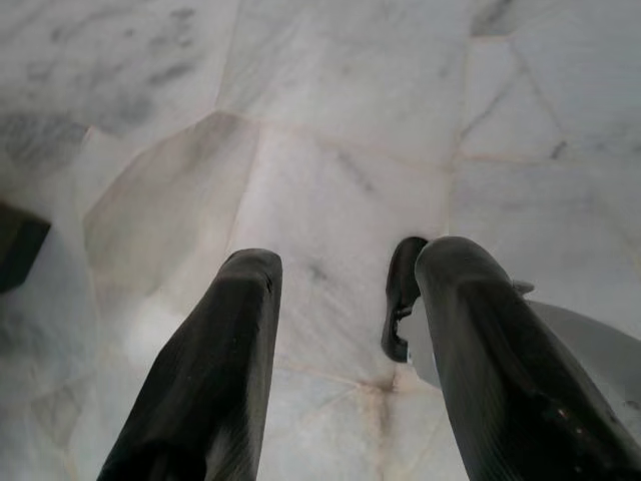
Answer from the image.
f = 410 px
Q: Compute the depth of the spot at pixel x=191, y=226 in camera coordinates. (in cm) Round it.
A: 65
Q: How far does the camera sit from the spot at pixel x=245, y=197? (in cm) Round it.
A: 65
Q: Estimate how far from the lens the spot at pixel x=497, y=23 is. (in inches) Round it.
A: 25
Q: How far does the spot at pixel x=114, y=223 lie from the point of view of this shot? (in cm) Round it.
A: 66
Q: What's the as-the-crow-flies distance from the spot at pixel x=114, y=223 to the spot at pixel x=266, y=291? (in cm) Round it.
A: 67
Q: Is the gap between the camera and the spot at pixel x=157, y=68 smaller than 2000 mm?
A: Yes.
